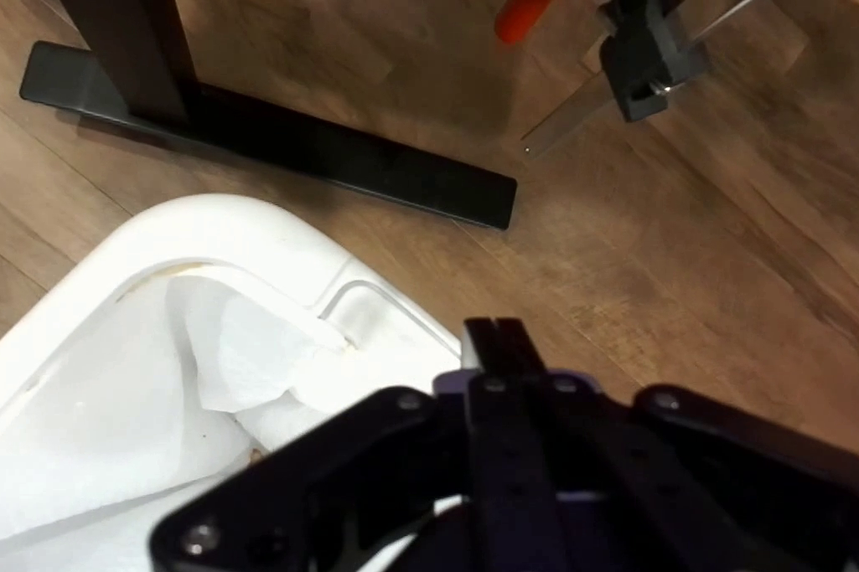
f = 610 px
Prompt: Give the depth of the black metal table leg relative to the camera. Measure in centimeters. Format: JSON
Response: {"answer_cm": 64.3}

